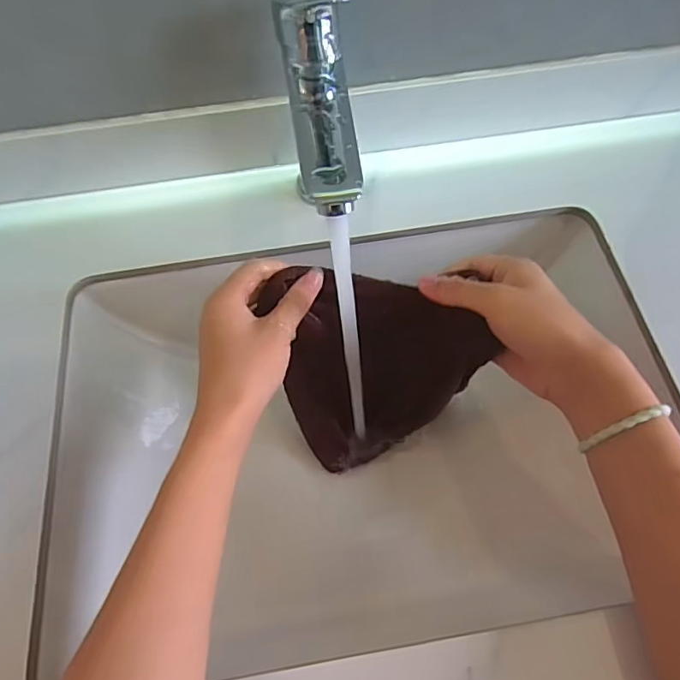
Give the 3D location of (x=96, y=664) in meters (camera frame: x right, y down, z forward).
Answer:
(-0.118, 0.158, 0.258)

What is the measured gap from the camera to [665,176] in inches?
17.83

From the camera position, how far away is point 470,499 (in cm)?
45.4

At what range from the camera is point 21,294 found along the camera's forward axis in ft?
1.58

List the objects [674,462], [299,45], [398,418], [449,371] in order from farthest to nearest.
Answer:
[398,418] → [449,371] → [299,45] → [674,462]

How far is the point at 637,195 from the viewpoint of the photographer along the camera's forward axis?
45.0 cm

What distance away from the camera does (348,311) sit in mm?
376

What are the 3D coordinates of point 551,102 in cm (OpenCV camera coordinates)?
(19.0, -21.3, 47.1)

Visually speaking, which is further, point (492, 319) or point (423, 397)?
point (423, 397)

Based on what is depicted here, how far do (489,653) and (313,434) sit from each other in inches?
9.17

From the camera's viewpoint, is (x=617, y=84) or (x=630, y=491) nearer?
(x=630, y=491)

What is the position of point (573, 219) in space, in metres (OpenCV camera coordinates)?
(0.208, -0.107, 0.465)

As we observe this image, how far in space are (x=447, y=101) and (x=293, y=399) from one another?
30.1cm

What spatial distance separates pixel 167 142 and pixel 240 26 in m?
0.12

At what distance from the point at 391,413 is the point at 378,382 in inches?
1.35

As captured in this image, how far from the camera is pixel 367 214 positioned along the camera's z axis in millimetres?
470

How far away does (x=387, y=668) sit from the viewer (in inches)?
11.71

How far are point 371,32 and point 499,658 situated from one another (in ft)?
1.57

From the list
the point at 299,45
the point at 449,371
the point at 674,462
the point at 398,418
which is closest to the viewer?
the point at 674,462

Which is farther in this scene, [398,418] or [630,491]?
[398,418]

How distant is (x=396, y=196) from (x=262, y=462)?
0.894ft

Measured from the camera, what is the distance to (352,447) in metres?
0.49

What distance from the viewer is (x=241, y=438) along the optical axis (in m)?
0.34
